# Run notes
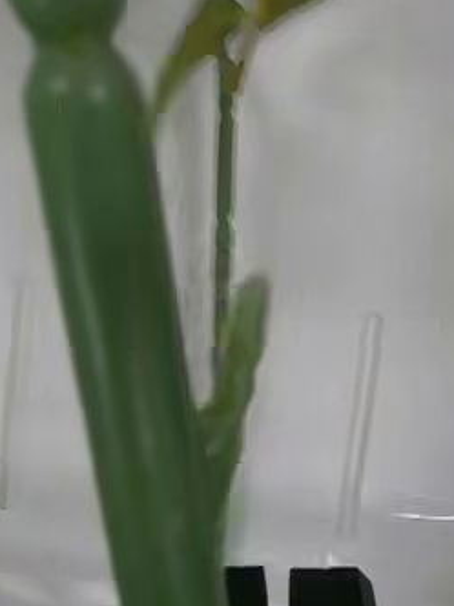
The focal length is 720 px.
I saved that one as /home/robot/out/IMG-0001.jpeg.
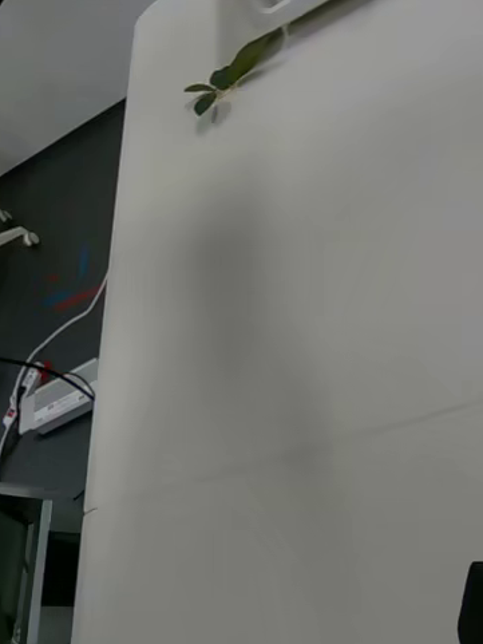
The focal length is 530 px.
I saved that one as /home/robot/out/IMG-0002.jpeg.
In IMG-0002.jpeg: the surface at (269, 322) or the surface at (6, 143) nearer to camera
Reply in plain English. The surface at (269, 322) is closest.
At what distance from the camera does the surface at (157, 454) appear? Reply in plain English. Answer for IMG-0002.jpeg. Approximately 0.395 m.
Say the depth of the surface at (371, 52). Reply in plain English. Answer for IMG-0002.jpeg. 0.520 m from the camera.
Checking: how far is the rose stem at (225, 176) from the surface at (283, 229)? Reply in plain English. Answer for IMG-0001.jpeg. It's about 0.024 m.
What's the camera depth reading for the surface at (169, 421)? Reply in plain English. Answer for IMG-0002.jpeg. Around 0.407 m.
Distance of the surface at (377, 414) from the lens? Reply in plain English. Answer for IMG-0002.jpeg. Somewhere near 0.327 m.
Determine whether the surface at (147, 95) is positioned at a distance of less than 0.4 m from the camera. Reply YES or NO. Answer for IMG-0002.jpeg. NO
